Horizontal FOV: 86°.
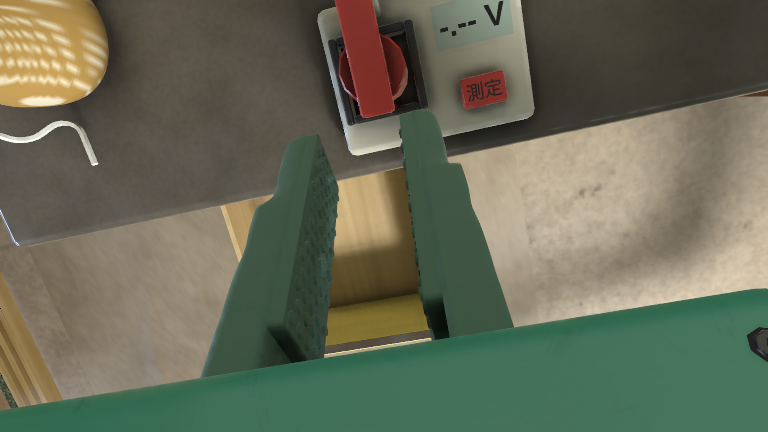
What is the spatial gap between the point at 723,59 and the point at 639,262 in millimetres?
911

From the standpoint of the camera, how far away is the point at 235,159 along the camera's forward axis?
0.300 m

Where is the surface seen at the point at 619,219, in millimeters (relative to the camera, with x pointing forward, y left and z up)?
(1010, -576, -9)

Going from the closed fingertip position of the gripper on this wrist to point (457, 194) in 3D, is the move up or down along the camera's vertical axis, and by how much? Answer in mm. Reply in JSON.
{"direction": "down", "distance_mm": 25}

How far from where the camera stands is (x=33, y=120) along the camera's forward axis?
304 mm

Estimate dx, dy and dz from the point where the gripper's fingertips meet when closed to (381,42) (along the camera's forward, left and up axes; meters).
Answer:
(0.051, -0.005, 0.052)

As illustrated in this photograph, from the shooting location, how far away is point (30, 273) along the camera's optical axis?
117.6 centimetres

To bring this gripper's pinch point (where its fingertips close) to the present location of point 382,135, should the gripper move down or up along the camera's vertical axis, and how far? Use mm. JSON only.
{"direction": "up", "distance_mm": 22}

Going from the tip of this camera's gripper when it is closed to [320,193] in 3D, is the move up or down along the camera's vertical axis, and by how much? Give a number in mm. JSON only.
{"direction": "down", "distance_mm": 23}

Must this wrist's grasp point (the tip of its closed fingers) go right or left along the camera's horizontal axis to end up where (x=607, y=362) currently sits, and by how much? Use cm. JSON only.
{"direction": "right", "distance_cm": 2.9}

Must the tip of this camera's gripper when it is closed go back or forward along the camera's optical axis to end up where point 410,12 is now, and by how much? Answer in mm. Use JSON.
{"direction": "forward", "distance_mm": 100}

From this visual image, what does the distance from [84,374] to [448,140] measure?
1.464 metres

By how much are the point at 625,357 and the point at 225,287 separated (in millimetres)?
1206

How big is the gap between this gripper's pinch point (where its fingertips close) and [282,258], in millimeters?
70

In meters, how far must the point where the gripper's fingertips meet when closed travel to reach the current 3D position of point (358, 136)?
0.124

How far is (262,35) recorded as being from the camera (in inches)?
10.87

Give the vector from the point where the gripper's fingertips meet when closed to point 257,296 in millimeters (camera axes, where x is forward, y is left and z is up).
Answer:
(-65, 18, -44)

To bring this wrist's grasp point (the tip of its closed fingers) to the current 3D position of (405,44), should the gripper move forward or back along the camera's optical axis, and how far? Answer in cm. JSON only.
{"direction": "forward", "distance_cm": 10.4}

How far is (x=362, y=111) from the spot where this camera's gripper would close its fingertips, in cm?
5.1

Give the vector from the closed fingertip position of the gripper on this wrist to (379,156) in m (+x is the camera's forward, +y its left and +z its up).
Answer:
(0.149, -0.003, 0.013)
